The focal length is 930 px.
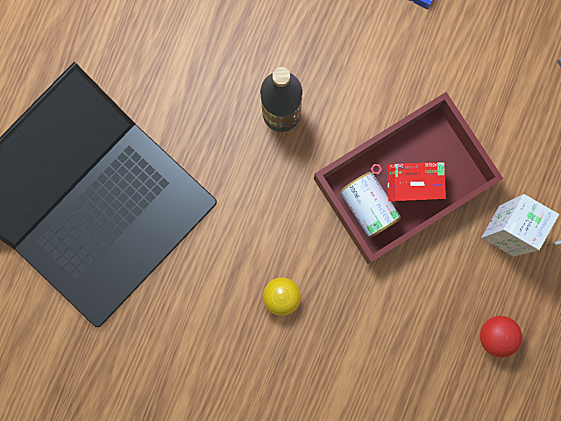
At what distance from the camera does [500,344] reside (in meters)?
1.750

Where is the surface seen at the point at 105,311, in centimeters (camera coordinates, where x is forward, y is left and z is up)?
(181.7, 34.1, -19.7)

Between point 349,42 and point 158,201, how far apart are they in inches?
19.70

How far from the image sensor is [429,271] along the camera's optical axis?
1.836m

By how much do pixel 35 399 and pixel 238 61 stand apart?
0.777 m

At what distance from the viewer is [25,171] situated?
1.746 metres

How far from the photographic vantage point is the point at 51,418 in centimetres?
180.7

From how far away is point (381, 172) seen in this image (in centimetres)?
185.4

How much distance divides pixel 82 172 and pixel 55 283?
0.736ft

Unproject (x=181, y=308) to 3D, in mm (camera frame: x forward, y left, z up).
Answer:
(1829, 195, -192)

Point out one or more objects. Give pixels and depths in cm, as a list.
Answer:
- box (520, 225): 165.4 cm
- can (370, 204): 177.3 cm

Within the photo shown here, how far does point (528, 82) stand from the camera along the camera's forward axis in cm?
187.7

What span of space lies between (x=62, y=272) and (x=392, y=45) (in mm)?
798

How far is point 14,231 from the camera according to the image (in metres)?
1.805

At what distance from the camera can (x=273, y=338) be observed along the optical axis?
1.823 m
